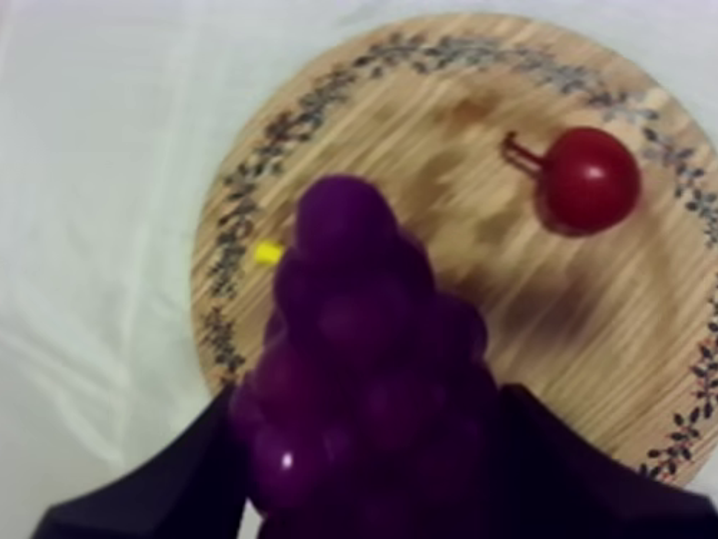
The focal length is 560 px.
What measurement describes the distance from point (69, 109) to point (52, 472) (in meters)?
0.30

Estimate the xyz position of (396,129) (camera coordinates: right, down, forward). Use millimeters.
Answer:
(20, -76, 294)

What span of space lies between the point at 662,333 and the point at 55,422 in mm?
442

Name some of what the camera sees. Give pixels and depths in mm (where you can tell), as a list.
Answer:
- grapes (373, 351)
- board (523, 301): 290 mm

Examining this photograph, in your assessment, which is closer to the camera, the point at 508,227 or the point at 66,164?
the point at 508,227

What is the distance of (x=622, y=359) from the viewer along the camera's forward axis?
0.28m

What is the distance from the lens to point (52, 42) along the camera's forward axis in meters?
0.36

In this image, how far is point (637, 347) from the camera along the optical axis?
10.82 inches

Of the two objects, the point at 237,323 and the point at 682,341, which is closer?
the point at 682,341

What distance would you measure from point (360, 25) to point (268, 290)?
163 millimetres

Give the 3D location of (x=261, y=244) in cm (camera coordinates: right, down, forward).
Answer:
(-5.4, -1.4, 30.8)

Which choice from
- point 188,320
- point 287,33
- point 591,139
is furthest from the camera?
point 188,320

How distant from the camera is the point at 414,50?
0.28 meters

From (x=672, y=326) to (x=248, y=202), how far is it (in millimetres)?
248

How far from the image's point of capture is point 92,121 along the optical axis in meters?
0.35

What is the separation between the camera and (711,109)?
251 mm

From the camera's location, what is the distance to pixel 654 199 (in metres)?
0.26

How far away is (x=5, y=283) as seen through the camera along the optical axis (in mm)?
392
